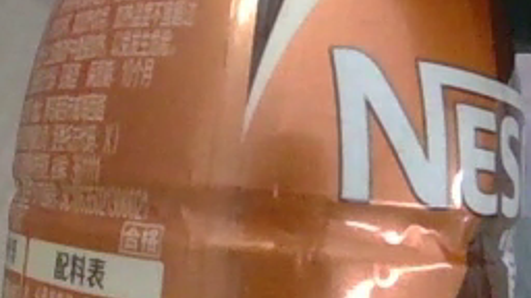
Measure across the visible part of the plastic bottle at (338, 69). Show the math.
Real size ≈ 4.6 cm
Edges: (41, 50), (508, 80)
Apparent size = √((508 - 41)² + (80 - 50)²) = 468 px
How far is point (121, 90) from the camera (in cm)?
7.1
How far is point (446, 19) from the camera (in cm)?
7.2
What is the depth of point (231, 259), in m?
0.063
